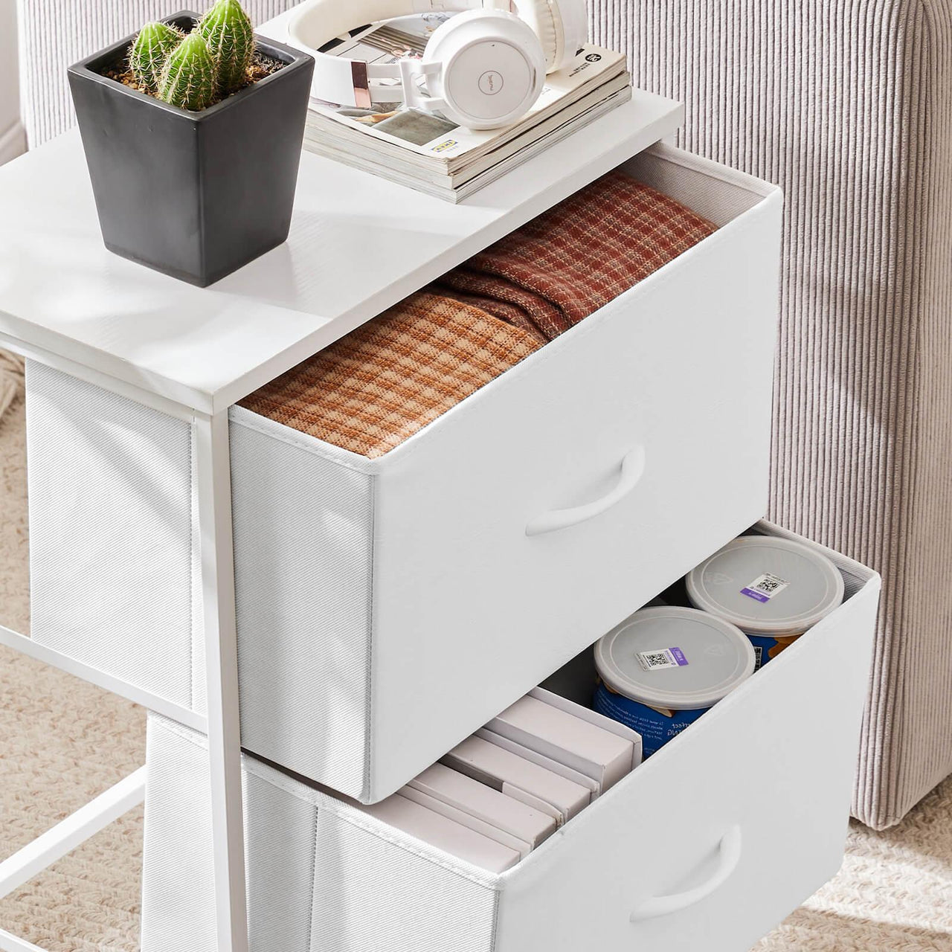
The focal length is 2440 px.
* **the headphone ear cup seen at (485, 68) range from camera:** 1.6 metres
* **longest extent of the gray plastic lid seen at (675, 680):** 0.1 metres
